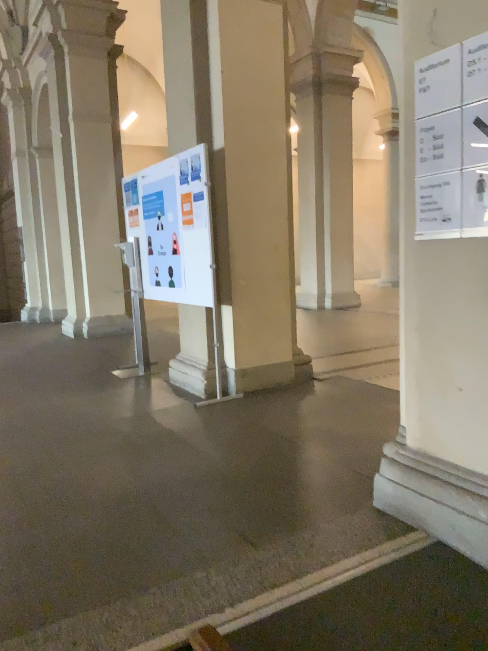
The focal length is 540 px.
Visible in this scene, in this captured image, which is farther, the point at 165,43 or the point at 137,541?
the point at 165,43

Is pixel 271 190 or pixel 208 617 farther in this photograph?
pixel 271 190

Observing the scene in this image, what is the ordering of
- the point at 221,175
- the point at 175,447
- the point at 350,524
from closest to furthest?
the point at 350,524 < the point at 175,447 < the point at 221,175

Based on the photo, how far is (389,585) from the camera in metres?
1.83

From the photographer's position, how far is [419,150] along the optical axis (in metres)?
2.12

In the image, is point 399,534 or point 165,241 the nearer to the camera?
point 399,534

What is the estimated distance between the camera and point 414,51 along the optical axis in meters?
2.10

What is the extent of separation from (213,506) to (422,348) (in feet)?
3.80

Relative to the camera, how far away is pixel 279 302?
448 centimetres

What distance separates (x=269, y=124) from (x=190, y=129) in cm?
63

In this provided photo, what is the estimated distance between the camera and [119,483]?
9.00 ft

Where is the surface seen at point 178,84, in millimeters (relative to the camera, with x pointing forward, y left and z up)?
(4340, 520, 1875)

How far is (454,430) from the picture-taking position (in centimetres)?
209

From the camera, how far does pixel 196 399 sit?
4.34m

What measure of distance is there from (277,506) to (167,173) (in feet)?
10.4

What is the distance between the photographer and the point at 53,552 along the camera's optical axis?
6.98 feet

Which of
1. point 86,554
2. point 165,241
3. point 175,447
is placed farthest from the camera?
point 165,241

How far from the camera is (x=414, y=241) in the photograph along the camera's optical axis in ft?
7.19

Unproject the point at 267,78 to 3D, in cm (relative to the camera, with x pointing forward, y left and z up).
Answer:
(423, -19, 187)

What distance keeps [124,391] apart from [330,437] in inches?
81.4

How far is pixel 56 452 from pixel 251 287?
1.92 metres

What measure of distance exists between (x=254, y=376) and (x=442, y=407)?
2370 mm

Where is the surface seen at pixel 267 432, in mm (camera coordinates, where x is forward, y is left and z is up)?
(3455, -153, -726)
